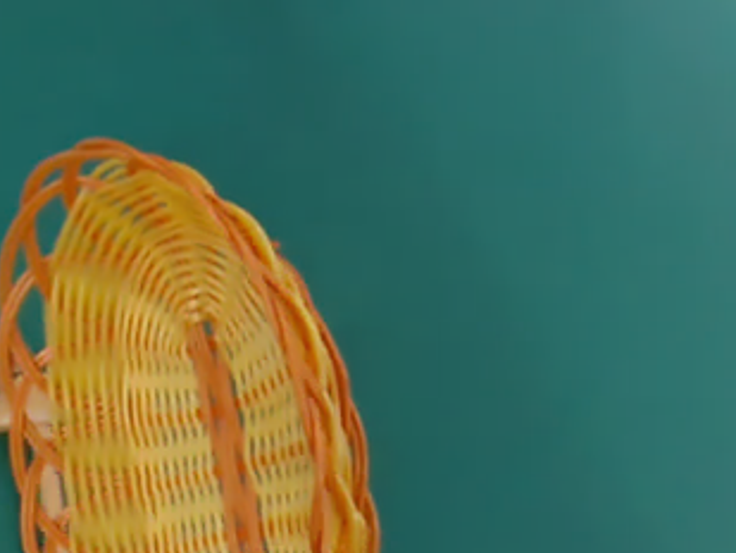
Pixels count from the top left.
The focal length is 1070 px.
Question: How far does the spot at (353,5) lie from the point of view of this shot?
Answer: Roughly 23.8 inches.

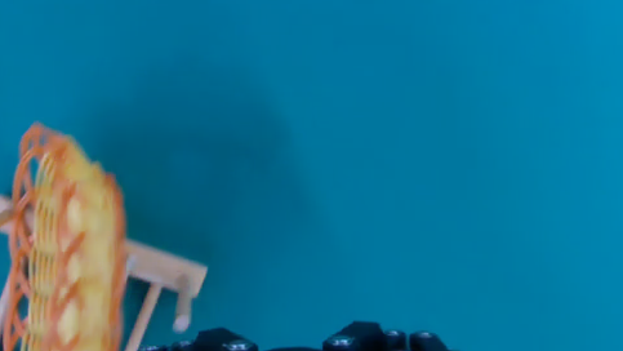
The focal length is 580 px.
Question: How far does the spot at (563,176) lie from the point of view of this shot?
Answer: Roughly 20.0 inches.

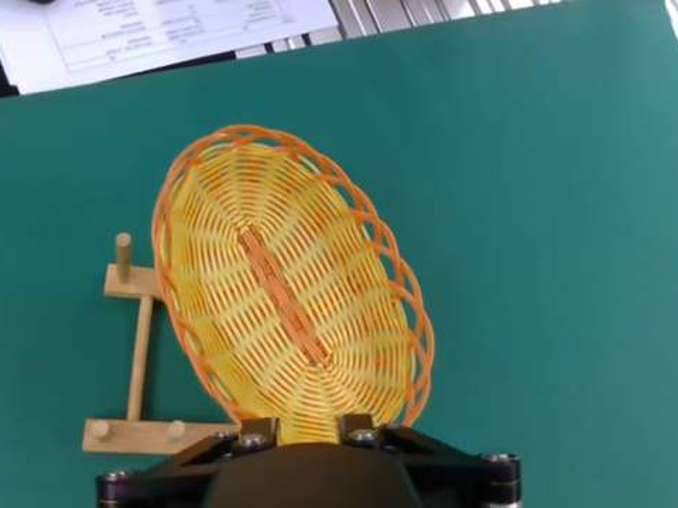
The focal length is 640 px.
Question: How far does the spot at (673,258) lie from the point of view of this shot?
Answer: Roughly 26.2 inches.

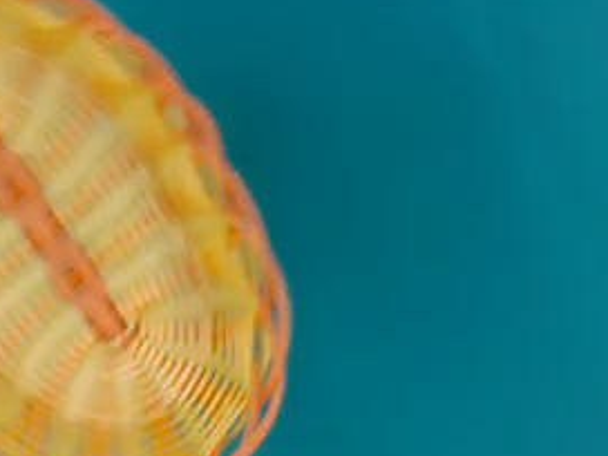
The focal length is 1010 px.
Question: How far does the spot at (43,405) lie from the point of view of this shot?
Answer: Roughly 14.6 inches.

